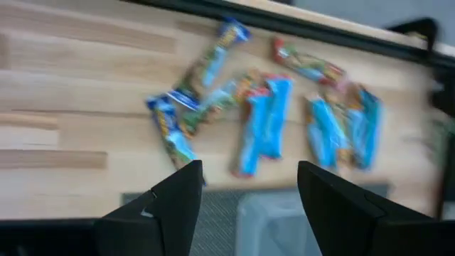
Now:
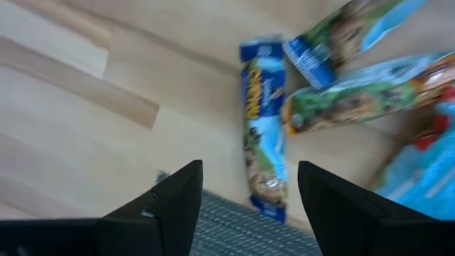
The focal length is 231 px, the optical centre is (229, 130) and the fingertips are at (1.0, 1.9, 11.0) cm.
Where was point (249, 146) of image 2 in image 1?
[171, 151]
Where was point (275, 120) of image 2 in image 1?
[179, 133]
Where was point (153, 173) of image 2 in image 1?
[116, 196]
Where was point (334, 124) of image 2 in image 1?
[209, 124]
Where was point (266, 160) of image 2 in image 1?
[183, 155]
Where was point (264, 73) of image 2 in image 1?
[164, 111]
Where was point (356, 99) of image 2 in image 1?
[213, 109]
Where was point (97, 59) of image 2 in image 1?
[49, 138]
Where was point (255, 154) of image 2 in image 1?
[176, 154]
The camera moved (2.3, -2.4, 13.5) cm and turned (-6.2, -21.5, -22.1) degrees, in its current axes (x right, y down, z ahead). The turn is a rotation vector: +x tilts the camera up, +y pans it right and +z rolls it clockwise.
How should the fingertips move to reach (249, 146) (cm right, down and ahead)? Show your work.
In image 1: (171, 151)
Lens distortion: small
With the camera's turn undone = (171, 151) rotated by (6.2, 21.5, 22.1) degrees = (258, 120)
Shift in y = 120 - 146 = -26 px
Pixels from centre = 120 - 130 = -10 px
Depth = (focal length * move down - pixels from centre * move ahead) / shift = (231 * (-2.4) - (-10) * 13.5) / (-26) = (-554.4 - (-135)) / (-26) = -419.4 / (-26) = 16.1 cm
Right of the camera = (x - centre x) * depth / focal length = (249 - 229) * 16.1 / 231 = 1.4 cm
Down from the camera = (y - centre y) * depth / focal length = (146 - 130) * 16.1 / 231 = 1.1 cm
From the fingertips = (right, down, depth) - fingertips = (1.4, 1.1, 16.1) - (1.0, 1.9, 11.0) = (0.4, -0.8, 5.1) cm
Between the fingers? no
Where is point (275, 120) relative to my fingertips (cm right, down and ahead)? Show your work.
In image 1: (179, 133)
Lens distortion: small
With the camera's turn undone = (179, 133) rotated by (6.2, 21.5, 22.1) degrees = (272, 106)
Shift in y = 106 - 120 = -14 px
Pixels from centre = 106 - 130 = -24 px
Depth = (focal length * move down - pixels from centre * move ahead) / shift = (231 * (-2.4) - (-24) * 13.5) / (-14) = (-554.4 - (-324)) / (-14) = -230.4 / (-14) = 16.5 cm
Right of the camera = (x - centre x) * depth / focal length = (275 - 229) * 16.5 / 231 = 3.3 cm
Down from the camera = (y - centre y) * depth / focal length = (120 - 130) * 16.5 / 231 = -0.7 cm
From the fingertips = (right, down, depth) - fingertips = (3.3, -0.7, 16.5) - (1.0, 1.9, 11.0) = (2.3, -2.6, 5.5) cm
Between the fingers? no
